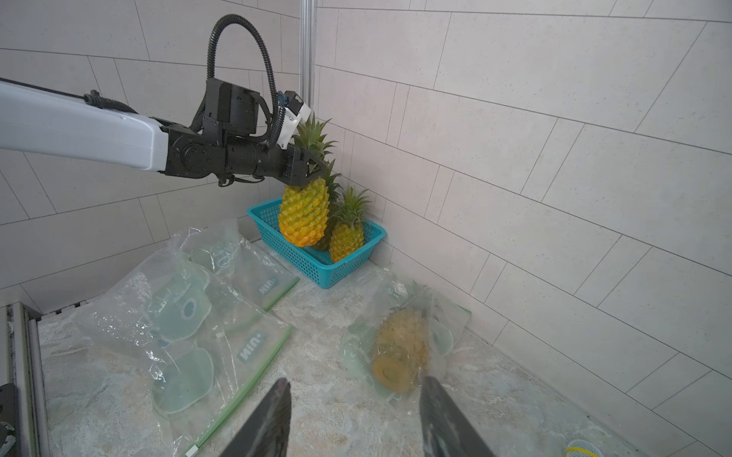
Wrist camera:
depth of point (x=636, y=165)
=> 0.370 m
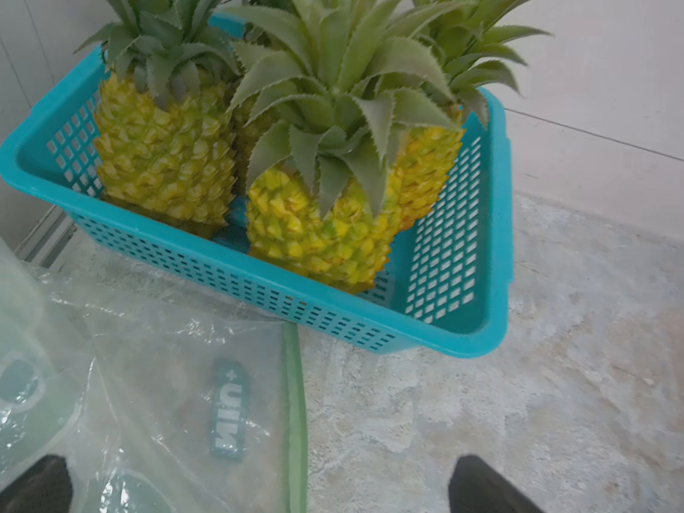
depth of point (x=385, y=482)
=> 0.293 m
